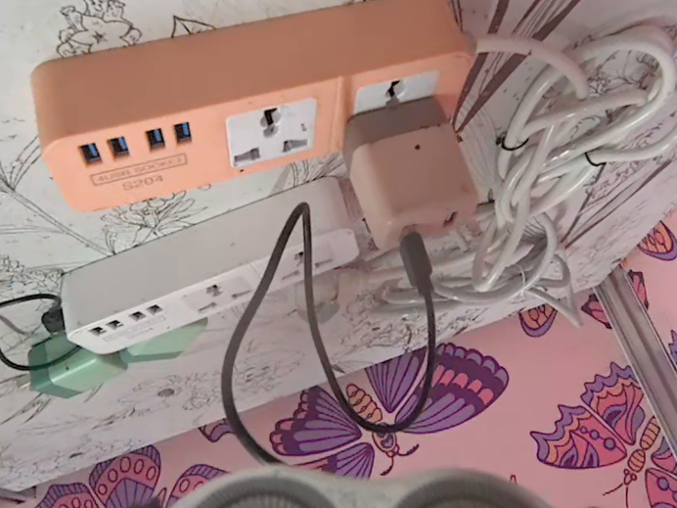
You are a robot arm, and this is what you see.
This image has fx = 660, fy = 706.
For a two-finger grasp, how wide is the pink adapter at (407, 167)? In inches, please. It's about 1.7in across.
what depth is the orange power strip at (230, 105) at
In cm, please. It's roughly 23.0cm from the lens.
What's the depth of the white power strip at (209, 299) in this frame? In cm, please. 36.1cm.
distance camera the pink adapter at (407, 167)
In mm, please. It's 251mm away.
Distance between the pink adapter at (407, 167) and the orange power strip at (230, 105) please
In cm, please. ~6.9cm
